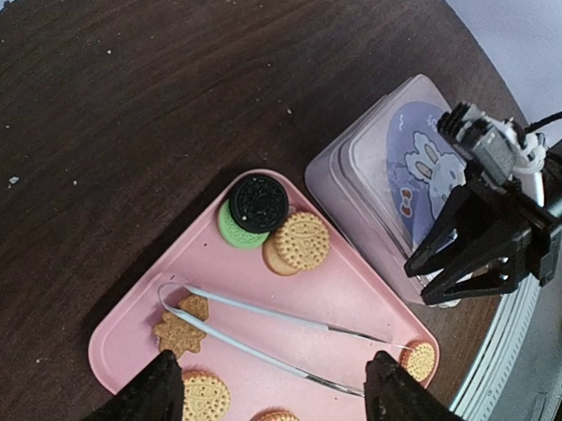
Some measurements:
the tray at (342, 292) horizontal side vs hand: right
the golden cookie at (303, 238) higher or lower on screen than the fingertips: higher
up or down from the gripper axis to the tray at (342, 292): down
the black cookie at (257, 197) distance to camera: 23.9cm
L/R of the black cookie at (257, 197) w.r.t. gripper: left
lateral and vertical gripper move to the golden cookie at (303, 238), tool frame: right by 2.3cm, then down by 4.0cm
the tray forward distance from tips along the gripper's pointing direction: 15.6cm
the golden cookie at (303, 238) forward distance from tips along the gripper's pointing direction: 15.6cm
